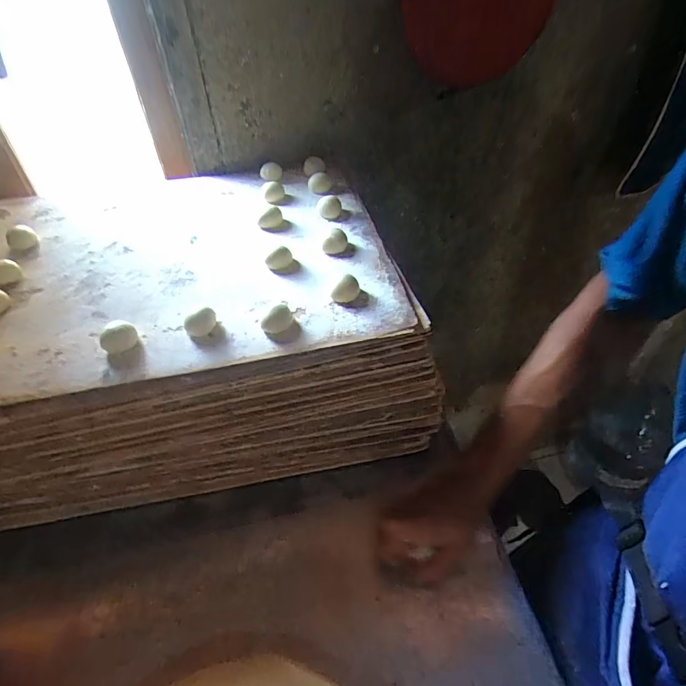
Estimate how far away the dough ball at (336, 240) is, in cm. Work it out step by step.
Endpoints: (335, 228), (335, 256)
Actual size ≈ 3.3 cm
Apparent size = 256 - 228 = 28 px
Focal length ≈ 440 px
Depth = focal length · actual size / apparent size = 440 · 3.3 / 28 = 51.9 cm
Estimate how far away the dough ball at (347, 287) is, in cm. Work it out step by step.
Endpoints: (355, 277), (335, 302)
Actual size ≈ 3.4 cm
Apparent size = √((355 - 335)² + (302 - 277)²) = 32 px
Depth = focal length · actual size / apparent size = 440 · 3.4 / 32 = 46.8 cm
